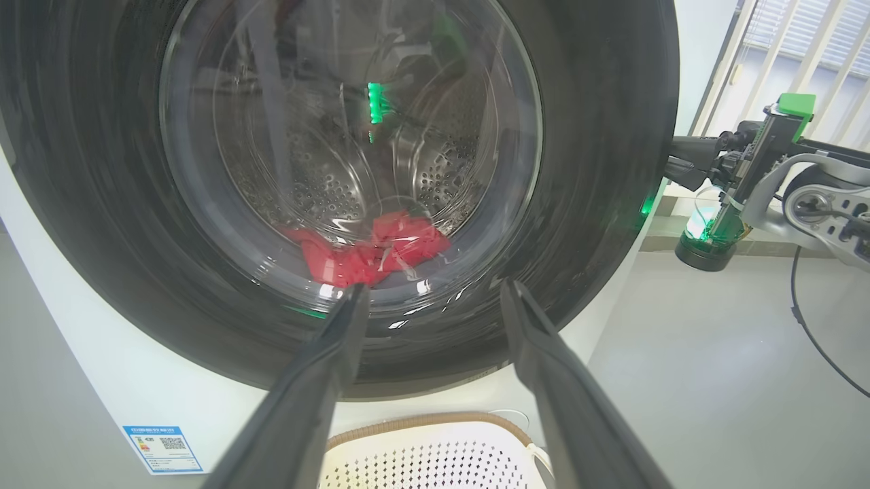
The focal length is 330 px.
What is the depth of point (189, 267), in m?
0.28
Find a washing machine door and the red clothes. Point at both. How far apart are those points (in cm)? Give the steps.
Washing machine door: pixel (88, 203), depth ≈ 22.7 cm
Red clothes: pixel (370, 255), depth ≈ 38.6 cm
Gap across the image ≈ 17.9 cm
Depth gap = 38.6 - 22.7 = 15.9 cm
Distance = √(gap across the image² + depth gap²) = √(17.9² + 15.9²) = 23.9 cm
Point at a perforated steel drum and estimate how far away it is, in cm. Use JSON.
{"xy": [327, 191], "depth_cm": 36.6}
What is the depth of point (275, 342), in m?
0.32
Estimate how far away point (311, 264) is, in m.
0.36
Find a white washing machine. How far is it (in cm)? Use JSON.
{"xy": [101, 381], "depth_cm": 33.9}
